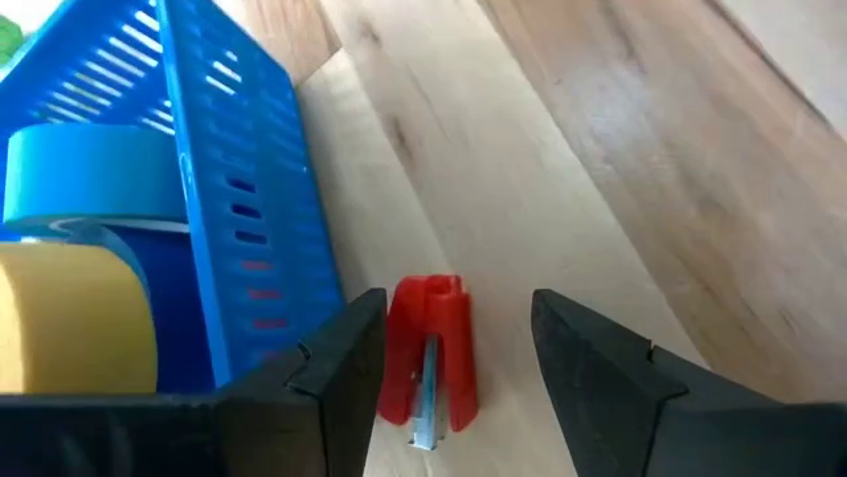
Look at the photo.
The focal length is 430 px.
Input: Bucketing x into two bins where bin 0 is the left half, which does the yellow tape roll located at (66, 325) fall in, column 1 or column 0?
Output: column 0
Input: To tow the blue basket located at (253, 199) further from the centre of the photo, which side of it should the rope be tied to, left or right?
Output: left
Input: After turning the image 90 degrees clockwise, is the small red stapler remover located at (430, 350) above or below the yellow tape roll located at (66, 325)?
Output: below
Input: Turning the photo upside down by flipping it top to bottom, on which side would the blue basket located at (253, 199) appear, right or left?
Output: left
